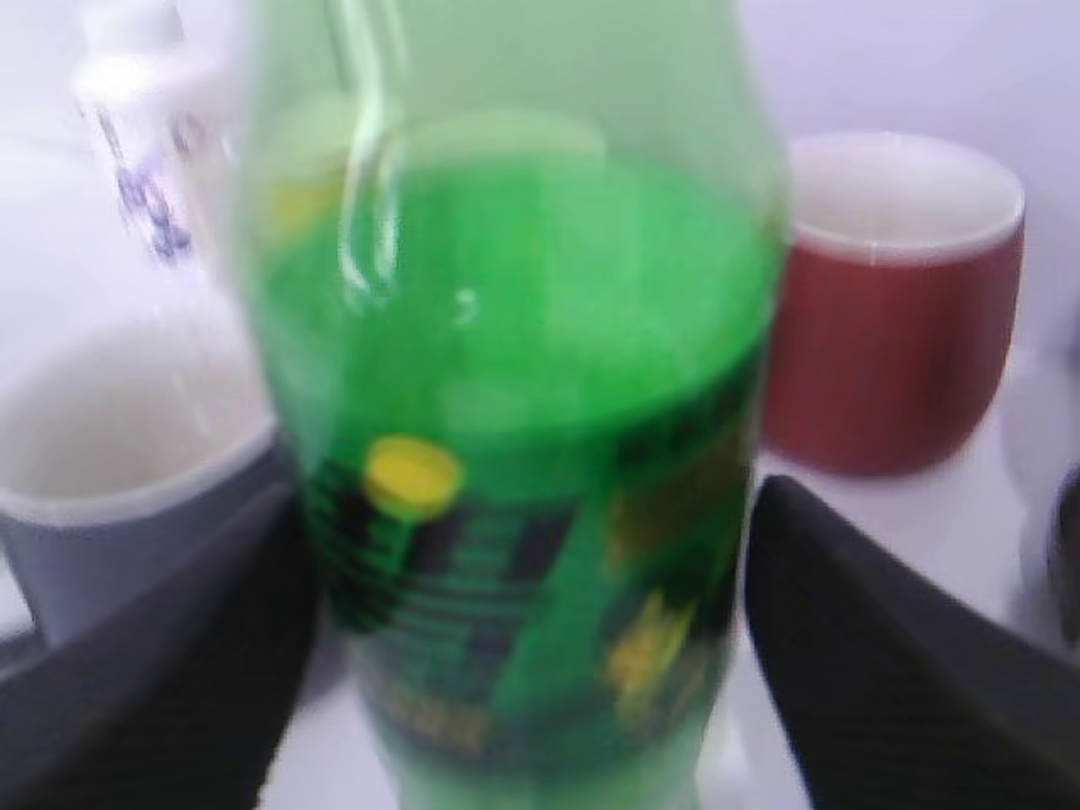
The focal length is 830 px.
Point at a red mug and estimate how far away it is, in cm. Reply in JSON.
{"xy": [895, 304], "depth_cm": 19.0}
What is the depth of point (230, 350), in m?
0.212
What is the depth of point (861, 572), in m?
0.091
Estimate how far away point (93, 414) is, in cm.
19.6
